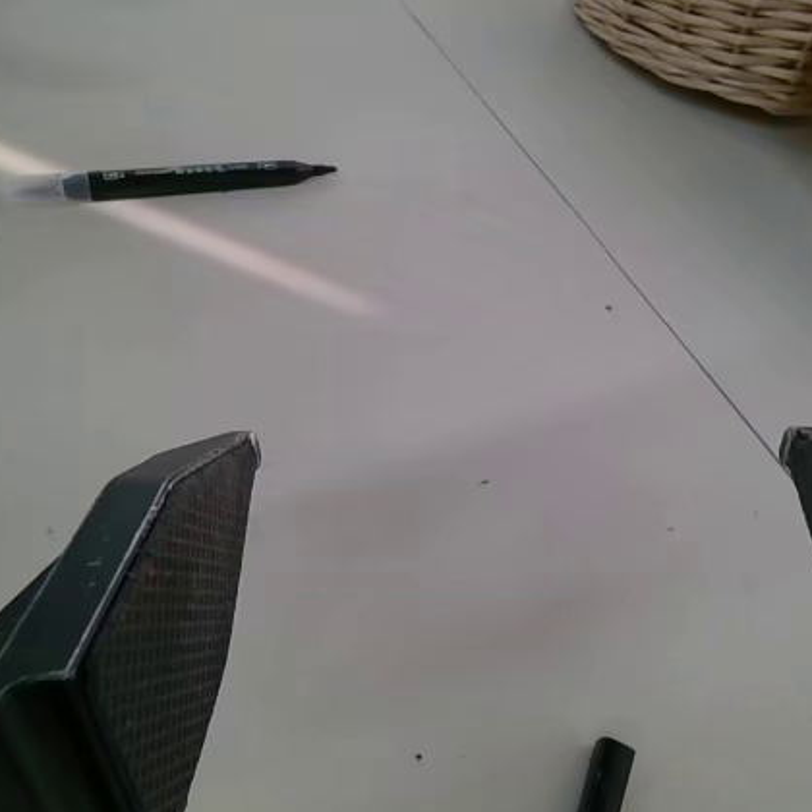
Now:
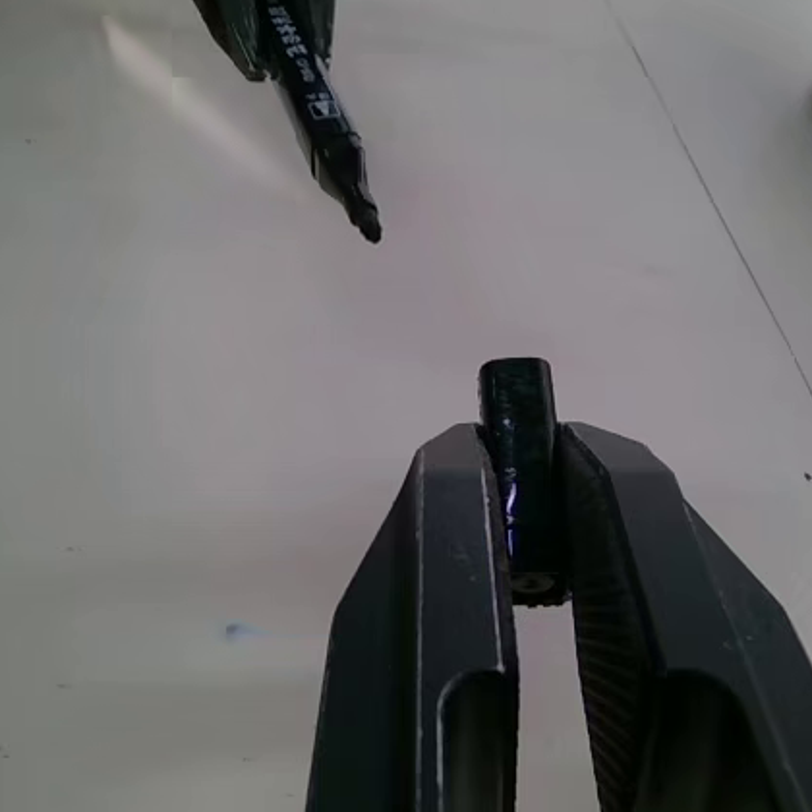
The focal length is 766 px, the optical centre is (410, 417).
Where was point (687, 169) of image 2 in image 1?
[478, 104]
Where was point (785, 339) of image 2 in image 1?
[580, 217]
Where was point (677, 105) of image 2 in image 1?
[460, 49]
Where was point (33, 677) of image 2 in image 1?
hidden
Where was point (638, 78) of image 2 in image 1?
[423, 37]
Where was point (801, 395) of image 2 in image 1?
[597, 257]
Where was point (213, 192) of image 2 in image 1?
[128, 253]
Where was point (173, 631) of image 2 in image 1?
hidden
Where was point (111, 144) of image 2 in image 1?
[43, 243]
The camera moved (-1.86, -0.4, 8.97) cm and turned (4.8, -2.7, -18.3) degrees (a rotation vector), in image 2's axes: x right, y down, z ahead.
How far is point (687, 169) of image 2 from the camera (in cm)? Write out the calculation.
In image 1: (478, 104)
Lens distortion: small
Without the rotation = (478, 104) rotated by (-4.8, 2.7, 18.3) degrees = (595, 215)
Disparity in x = 595 - 687 = -92 px
Pixels from centre = 595 - 410 = 185 px
Depth = (focal length * move right - pixels from centre * move ahead) / disparity = (766 * (-1.86) - 185 * 8.97) / (-92) = (-1424.76 - 1659.45) / (-92) = -3084.21 / (-92) = 33.5 cm
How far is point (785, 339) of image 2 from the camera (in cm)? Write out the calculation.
In image 1: (580, 217)
Lens distortion: small
Without the rotation = (580, 217) rotated by (-4.8, 2.7, 18.3) degrees = (659, 350)
Disparity in x = 659 - 785 = -126 px
Pixels from centre = 659 - 410 = 249 px
Depth = (focal length * move right - pixels from centre * move ahead) / disparity = (766 * (-1.86) - 249 * 8.97) / (-126) = (-1424.76 - 2233.53) / (-126) = -3658.29 / (-126) = 29.0 cm
